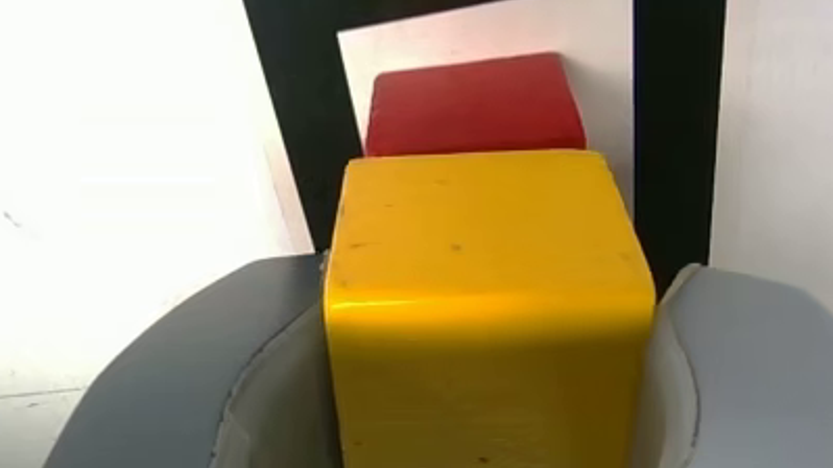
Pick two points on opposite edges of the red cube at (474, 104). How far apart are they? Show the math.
Physical span ≈ 3.9 cm
Edge pixels: (370, 111), (574, 99)
Span in pixels = √((574 - 370)² + (111 - 99)²) = 204 px
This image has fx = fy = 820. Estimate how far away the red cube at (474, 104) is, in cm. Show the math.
Distance = focal length · physical span / span in pixels = 820 · 3.9 / 204 = 15.7 cm
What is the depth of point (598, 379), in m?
0.100
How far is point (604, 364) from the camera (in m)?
0.098
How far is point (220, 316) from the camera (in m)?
0.104
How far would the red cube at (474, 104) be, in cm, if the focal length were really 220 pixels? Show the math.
Distance = focal length · physical span / span in pixels = 220 · 3.9 / 204 = 4.2 cm
